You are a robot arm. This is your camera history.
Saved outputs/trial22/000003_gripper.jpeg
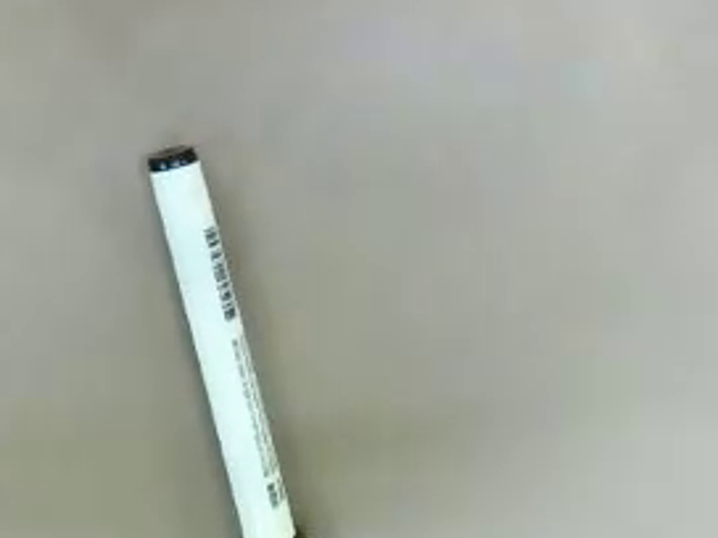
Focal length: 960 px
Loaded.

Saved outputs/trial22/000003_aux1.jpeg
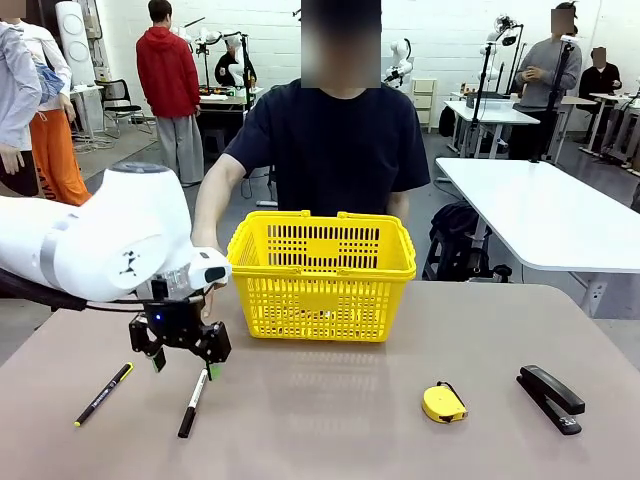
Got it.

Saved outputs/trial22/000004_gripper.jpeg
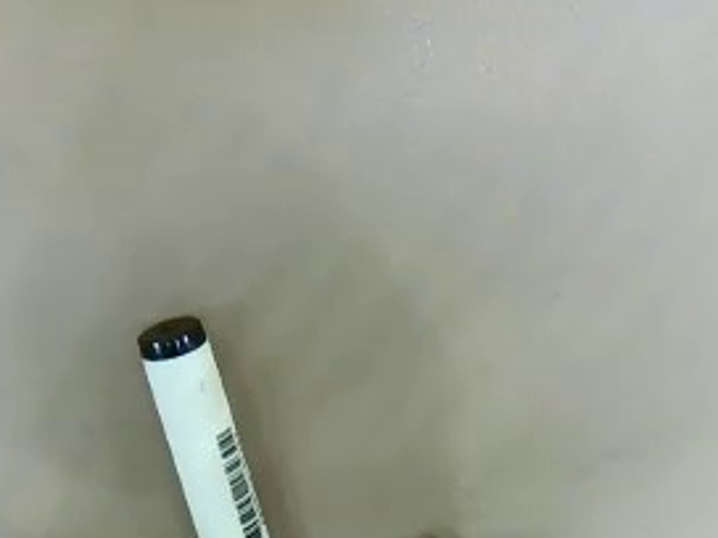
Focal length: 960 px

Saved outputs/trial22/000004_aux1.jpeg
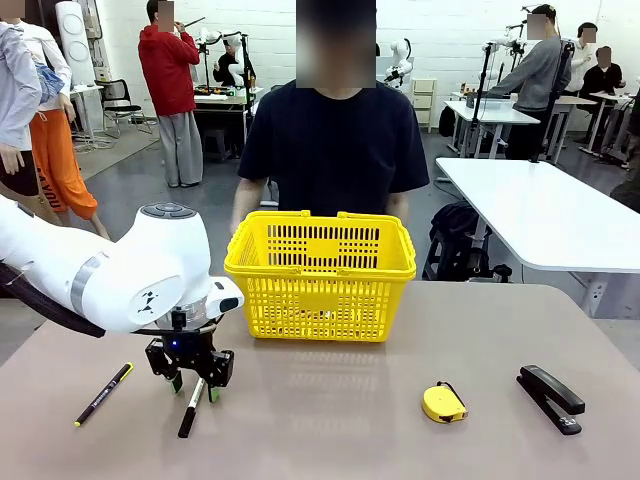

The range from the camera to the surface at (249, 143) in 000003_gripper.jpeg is 7.4 in.
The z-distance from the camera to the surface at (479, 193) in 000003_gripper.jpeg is 7.8 in.
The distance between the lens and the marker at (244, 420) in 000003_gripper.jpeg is 7.7 in.
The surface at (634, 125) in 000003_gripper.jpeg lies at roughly 7.8 in from the camera.
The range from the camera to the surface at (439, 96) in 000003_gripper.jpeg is 7.5 in.
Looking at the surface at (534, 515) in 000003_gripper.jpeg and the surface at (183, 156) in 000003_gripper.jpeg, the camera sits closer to the surface at (183, 156) in 000003_gripper.jpeg.
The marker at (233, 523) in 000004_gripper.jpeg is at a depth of 5.5 in.
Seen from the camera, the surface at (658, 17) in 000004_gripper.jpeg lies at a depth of 5.2 in.
